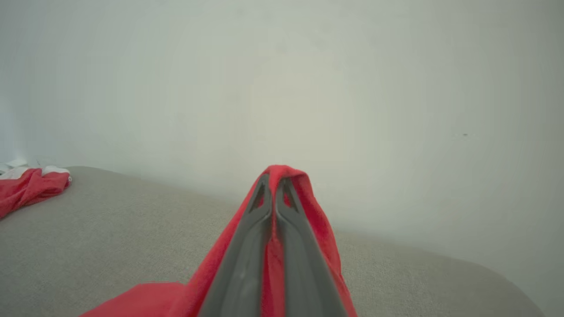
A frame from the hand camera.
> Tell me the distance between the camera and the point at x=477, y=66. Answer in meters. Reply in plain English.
Roughly 0.371 m from the viewpoint.
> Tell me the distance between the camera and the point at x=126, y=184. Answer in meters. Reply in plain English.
Roughly 0.487 m from the viewpoint.
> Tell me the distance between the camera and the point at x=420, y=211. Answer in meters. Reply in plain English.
Roughly 0.481 m from the viewpoint.
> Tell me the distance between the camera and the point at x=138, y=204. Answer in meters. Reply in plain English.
Roughly 0.415 m from the viewpoint.
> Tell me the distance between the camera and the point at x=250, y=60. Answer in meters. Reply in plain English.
Roughly 0.477 m from the viewpoint.
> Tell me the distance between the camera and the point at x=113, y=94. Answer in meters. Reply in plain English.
Roughly 0.610 m from the viewpoint.
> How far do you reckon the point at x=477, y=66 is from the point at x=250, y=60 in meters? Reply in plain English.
Around 0.437 m.
